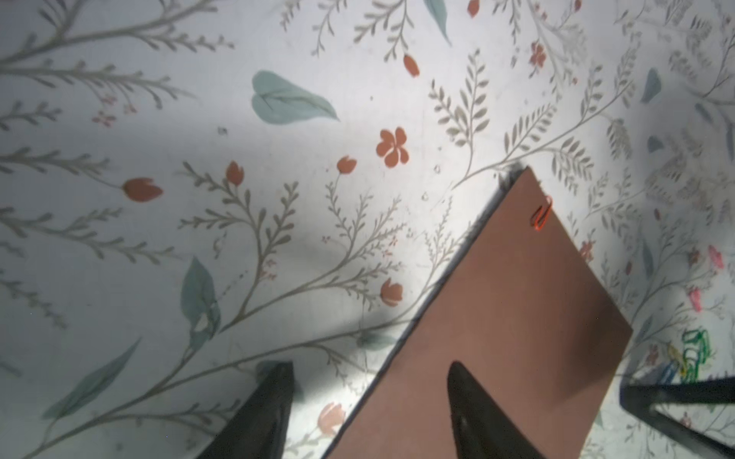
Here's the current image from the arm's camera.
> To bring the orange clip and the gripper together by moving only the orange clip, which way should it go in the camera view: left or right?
left
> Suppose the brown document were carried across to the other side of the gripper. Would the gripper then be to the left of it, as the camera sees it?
no
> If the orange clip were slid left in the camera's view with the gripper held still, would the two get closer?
yes
